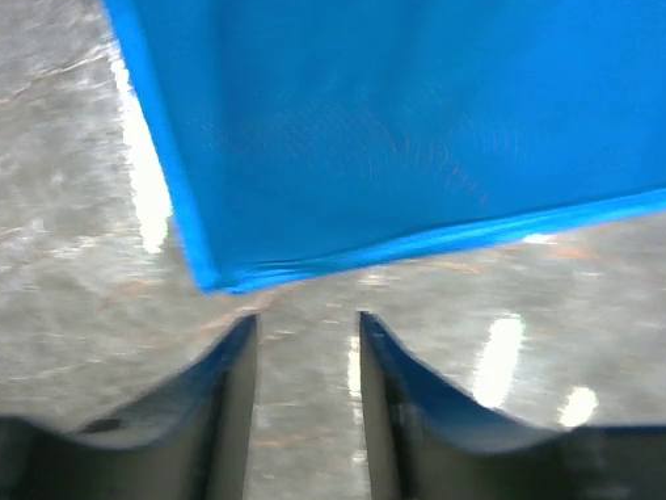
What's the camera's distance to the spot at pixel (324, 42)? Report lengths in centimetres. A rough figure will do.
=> About 18cm.
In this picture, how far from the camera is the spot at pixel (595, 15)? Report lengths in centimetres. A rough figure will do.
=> About 19cm.
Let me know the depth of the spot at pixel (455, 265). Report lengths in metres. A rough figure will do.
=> About 0.24m.
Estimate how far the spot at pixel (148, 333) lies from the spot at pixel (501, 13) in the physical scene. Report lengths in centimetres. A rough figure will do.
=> About 19cm.
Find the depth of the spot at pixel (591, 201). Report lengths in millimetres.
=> About 236mm.
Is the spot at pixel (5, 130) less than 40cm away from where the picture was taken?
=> Yes.
